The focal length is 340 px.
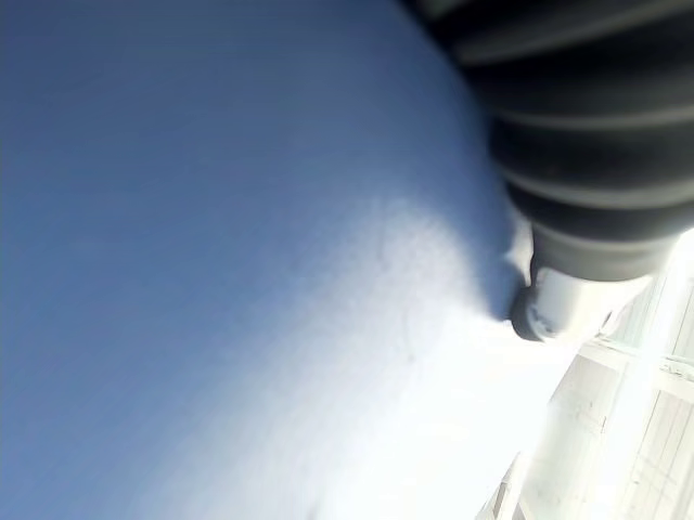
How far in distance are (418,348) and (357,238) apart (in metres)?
0.04

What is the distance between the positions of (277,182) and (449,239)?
44 mm

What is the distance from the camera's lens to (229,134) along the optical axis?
5.9 centimetres

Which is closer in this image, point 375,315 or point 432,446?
point 375,315

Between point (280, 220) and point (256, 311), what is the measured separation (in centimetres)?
1.9

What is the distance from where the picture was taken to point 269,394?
8.1 cm

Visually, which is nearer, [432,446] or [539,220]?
[539,220]

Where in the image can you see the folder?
(217,272)

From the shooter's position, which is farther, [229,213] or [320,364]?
[320,364]

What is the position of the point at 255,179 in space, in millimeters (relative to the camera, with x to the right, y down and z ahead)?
(-19, -19, 64)

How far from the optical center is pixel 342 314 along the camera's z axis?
0.08 meters

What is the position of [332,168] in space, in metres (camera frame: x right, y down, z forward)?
(-0.004, -0.022, 0.068)

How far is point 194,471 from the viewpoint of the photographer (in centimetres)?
7.6

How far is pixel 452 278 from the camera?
90mm

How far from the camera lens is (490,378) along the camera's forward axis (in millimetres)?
109

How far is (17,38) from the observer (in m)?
0.04

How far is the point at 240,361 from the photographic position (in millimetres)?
73
